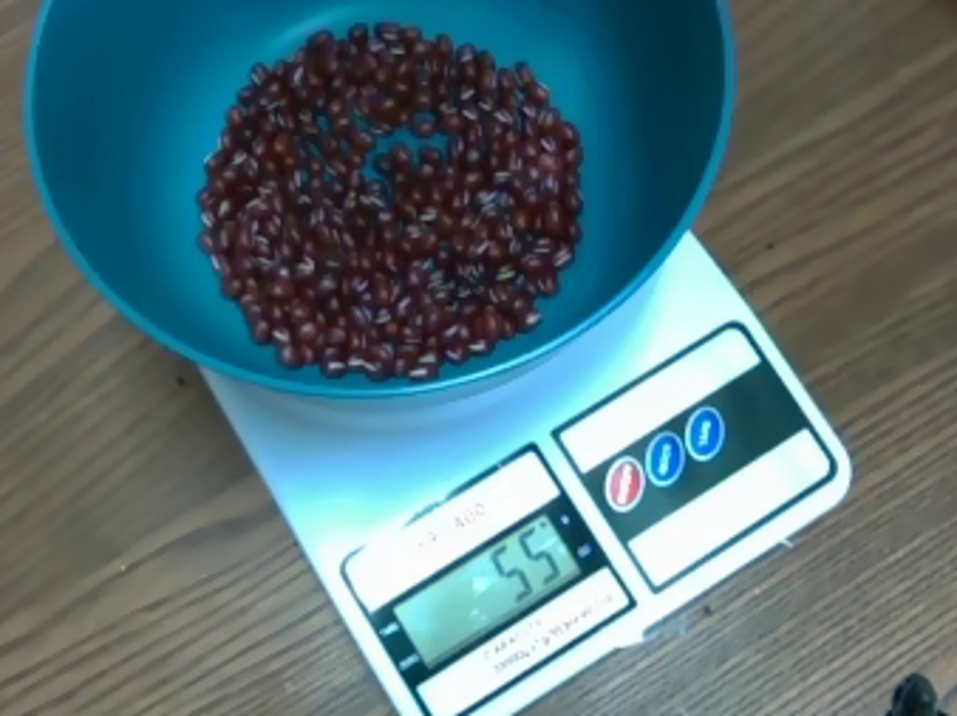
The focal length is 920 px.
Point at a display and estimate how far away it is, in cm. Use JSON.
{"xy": [516, 573], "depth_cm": 26.5}
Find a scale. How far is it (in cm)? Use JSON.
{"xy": [525, 513], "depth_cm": 26.8}
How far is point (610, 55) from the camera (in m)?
0.27
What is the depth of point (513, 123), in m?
0.27
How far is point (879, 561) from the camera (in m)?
0.28
